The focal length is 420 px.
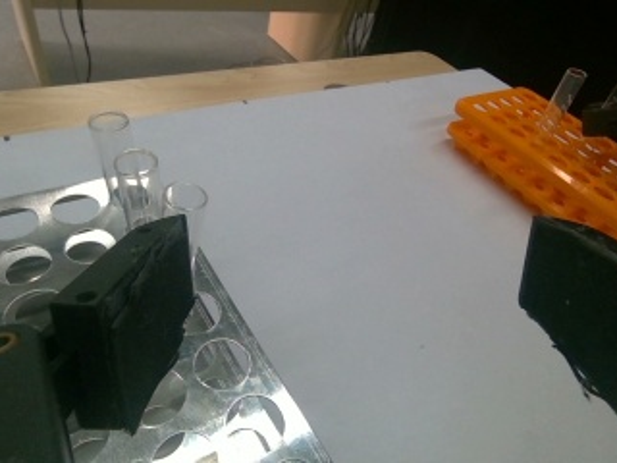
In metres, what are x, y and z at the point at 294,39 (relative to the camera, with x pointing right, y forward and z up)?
(-0.070, 2.058, 0.946)

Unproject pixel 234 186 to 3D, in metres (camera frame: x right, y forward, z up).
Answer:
(-0.057, 0.323, 0.035)

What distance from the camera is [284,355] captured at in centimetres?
23.2

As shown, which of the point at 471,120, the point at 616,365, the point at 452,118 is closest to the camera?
the point at 616,365

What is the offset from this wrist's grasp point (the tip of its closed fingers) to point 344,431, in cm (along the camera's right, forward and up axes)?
(0.7, 9.8, -9.8)

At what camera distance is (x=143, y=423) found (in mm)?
127

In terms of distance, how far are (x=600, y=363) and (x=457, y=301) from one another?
217mm

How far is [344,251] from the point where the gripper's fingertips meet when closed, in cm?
18.7

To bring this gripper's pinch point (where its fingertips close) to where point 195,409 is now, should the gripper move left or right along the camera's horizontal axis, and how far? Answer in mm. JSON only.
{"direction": "left", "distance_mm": 47}

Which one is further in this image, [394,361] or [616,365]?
[394,361]

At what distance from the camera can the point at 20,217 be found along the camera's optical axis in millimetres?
176

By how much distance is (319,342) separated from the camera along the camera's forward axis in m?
0.24

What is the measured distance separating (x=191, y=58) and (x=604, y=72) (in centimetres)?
158.6

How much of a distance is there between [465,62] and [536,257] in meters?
1.42

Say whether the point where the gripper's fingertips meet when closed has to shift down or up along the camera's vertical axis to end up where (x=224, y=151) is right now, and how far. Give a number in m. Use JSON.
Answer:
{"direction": "up", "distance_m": 0.069}

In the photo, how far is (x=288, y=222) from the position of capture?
0.31m

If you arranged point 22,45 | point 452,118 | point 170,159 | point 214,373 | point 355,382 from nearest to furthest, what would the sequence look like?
point 214,373
point 355,382
point 170,159
point 452,118
point 22,45

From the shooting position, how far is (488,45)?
4.086 ft

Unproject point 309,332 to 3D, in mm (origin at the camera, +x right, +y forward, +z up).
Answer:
(1, 245, -59)

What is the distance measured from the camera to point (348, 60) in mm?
588

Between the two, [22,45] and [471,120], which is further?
[22,45]

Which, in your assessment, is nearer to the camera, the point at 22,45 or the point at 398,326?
the point at 398,326

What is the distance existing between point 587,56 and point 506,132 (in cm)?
89.1

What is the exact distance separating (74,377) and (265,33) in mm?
2467

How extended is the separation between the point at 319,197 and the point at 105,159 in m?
0.19

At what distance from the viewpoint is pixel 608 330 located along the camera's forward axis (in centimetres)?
7.4

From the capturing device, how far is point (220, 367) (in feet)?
0.47
